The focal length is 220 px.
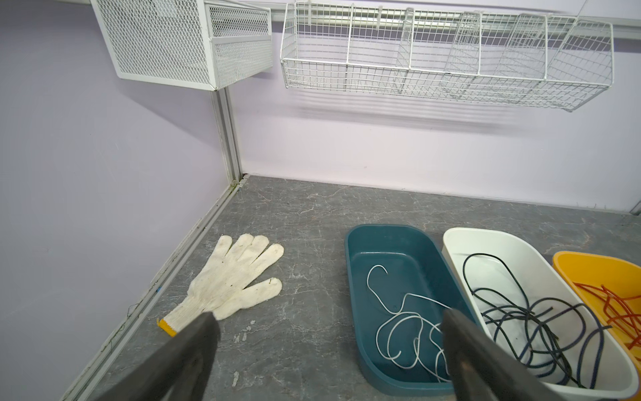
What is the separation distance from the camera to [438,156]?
0.638 metres

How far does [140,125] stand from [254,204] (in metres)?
0.269

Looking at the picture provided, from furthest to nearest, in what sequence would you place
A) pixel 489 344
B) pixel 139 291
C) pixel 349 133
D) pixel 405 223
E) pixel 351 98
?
pixel 349 133 > pixel 351 98 > pixel 405 223 > pixel 139 291 > pixel 489 344

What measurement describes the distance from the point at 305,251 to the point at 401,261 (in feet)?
0.623

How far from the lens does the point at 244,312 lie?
35.7 centimetres

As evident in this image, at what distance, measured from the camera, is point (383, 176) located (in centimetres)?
68.2

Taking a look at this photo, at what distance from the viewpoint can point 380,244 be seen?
45.1 cm

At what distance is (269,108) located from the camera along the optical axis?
620 millimetres

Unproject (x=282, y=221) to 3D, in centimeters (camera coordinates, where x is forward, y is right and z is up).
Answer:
(53.1, -9.8, -5.3)

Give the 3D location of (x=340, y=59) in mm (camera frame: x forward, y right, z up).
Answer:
(533, 37, 304)

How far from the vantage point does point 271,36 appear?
486 millimetres

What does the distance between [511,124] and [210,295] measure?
0.773m

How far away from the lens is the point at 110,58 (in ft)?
1.050

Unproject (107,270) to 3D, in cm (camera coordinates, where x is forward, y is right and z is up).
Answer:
(34.9, -33.8, -10.6)

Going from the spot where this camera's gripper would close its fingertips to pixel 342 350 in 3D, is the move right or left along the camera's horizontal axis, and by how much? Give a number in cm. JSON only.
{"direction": "right", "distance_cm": 2.5}

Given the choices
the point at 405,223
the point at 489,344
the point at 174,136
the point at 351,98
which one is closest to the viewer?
the point at 489,344

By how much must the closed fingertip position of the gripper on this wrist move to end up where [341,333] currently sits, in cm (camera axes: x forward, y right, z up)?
(24.4, 2.6, -14.0)

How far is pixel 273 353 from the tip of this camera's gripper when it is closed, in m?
0.277

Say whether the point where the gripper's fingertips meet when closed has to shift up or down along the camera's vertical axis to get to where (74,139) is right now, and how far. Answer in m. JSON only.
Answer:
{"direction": "up", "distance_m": 0.120}

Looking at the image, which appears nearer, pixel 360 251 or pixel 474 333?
pixel 474 333

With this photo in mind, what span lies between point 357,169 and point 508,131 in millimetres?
400

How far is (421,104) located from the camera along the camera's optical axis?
1.902 feet

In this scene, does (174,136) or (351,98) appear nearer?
(174,136)

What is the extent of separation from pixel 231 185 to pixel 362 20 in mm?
536

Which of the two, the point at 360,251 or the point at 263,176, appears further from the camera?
the point at 263,176

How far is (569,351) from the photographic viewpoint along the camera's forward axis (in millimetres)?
328

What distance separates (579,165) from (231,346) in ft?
3.012
